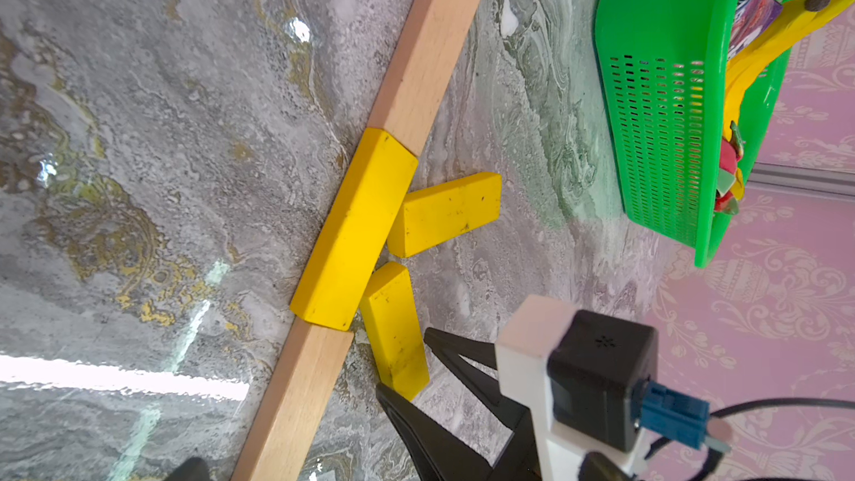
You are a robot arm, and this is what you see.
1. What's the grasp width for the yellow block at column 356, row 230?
Approximately 32mm.
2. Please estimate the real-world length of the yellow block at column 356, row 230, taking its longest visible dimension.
Approximately 90mm.
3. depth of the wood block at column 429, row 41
Approximately 181mm.
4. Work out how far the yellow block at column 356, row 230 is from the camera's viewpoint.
Approximately 181mm.
